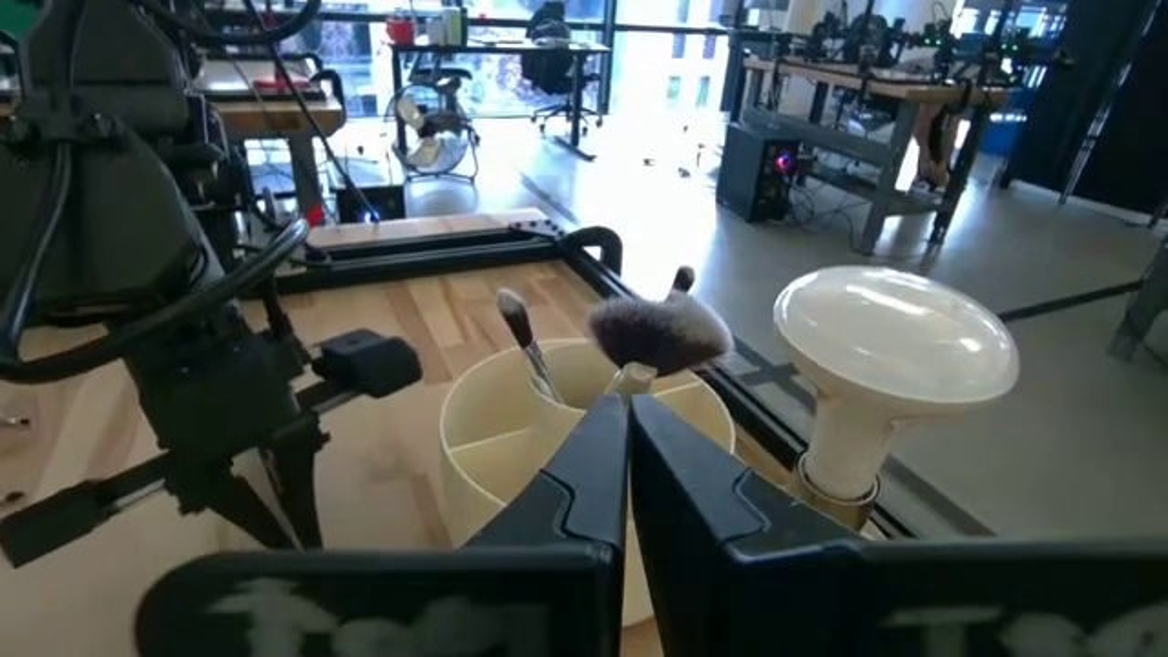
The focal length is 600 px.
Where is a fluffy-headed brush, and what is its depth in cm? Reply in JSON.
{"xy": [661, 333], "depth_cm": 25.8}
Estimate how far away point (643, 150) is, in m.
4.342
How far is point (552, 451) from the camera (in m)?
0.278
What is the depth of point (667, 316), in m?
0.260
